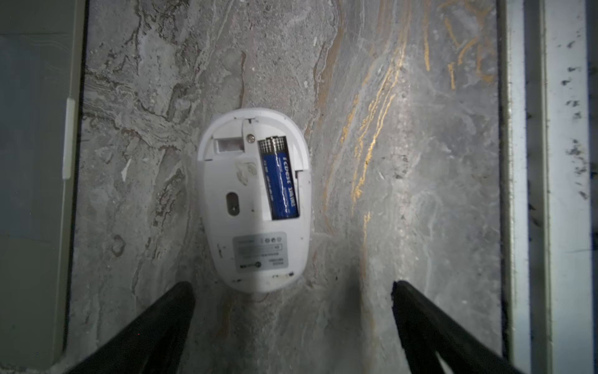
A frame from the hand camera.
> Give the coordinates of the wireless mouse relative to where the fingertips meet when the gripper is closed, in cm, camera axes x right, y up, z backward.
-2.3, 3.1, -1.5
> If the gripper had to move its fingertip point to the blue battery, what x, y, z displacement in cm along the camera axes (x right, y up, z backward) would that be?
-0.8, 5.0, -1.4
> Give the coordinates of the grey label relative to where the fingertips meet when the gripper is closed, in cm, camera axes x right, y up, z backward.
-1.8, 1.2, -1.9
